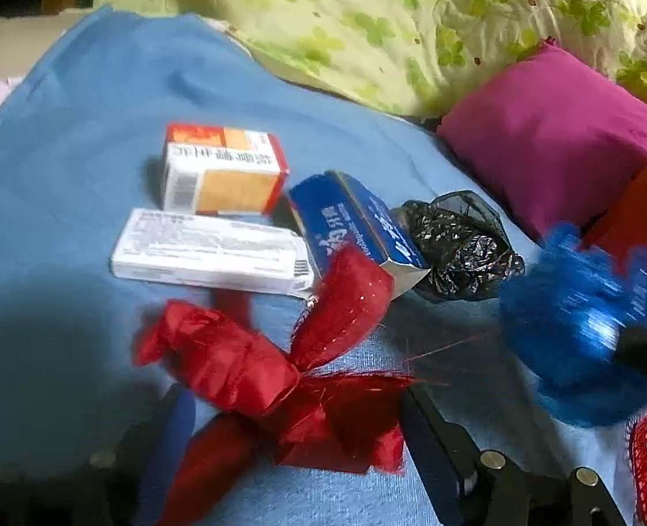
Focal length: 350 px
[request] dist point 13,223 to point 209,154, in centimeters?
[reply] Approximately 14.2 cm.
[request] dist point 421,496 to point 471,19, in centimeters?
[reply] Approximately 92.1 cm.
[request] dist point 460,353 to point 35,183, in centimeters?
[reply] Approximately 33.2 cm.
